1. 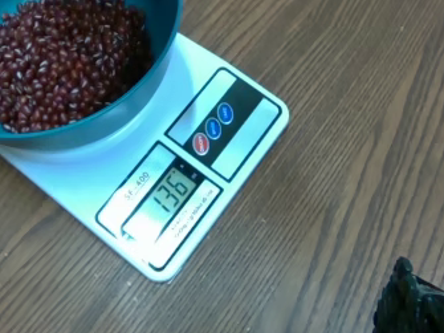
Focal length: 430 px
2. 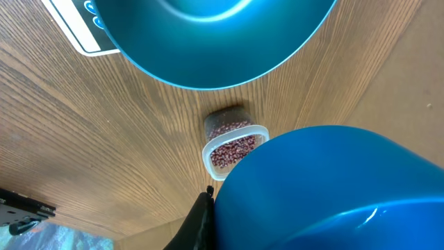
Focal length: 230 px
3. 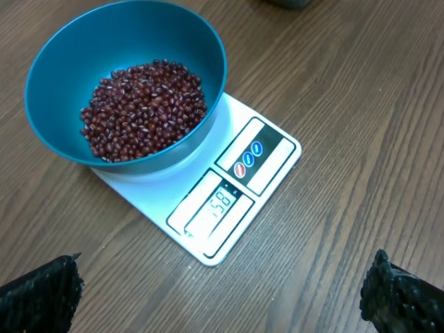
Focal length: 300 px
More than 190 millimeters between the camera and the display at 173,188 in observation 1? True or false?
True.
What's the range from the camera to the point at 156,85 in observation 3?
It's about 291 millimeters away.
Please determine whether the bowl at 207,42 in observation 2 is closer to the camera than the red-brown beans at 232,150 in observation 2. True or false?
True.
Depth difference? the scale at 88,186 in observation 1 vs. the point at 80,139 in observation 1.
Approximately 44 millimeters.
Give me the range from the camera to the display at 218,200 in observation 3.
It's roughly 282 millimeters from the lens.
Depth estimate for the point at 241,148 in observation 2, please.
I'd estimate 441 millimeters.
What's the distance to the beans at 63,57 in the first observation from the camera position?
That's 265 millimeters.
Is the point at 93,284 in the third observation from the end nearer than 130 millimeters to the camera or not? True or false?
False.
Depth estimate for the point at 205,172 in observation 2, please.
Maybe 592 millimeters.
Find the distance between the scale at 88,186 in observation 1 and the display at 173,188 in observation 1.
That's roughly 57 millimeters.
